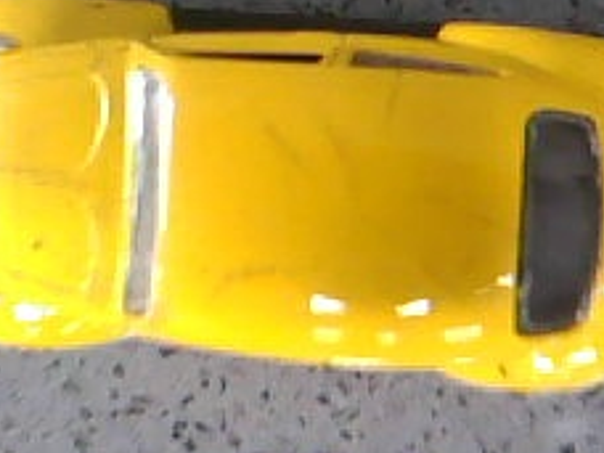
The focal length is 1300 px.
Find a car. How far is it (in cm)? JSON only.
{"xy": [472, 202], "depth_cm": 14.9}
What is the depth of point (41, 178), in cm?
16.1
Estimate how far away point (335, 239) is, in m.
0.149
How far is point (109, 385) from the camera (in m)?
0.192
